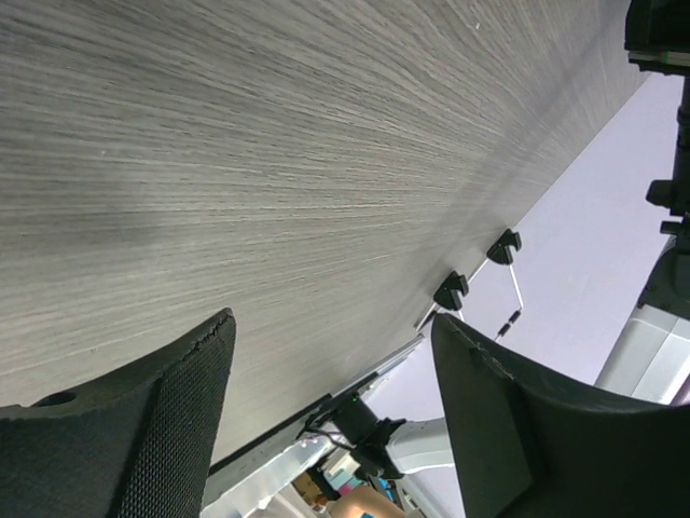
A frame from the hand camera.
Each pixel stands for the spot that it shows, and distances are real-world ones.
The distance separating the point at (307, 330) and the point at (328, 240) is roughly 115 mm.
Between the point at (284, 447) and the point at (484, 236), the distance is 426 mm.
The point at (307, 330) has a depth from the camera of 333 mm.
The point at (348, 297) and the point at (284, 447) differ in depth, and the closer of them is the point at (348, 297).
Given the point at (328, 240) and the point at (431, 287), the farther one from the lens is the point at (431, 287).
